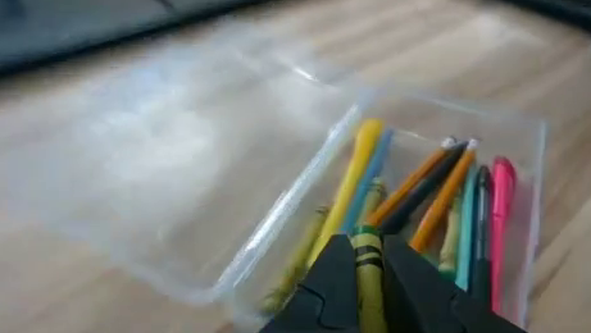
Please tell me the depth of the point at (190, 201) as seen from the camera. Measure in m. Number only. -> 0.296
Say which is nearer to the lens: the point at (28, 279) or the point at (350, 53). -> point at (28, 279)
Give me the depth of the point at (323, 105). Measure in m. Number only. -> 0.376
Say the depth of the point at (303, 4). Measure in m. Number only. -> 0.557
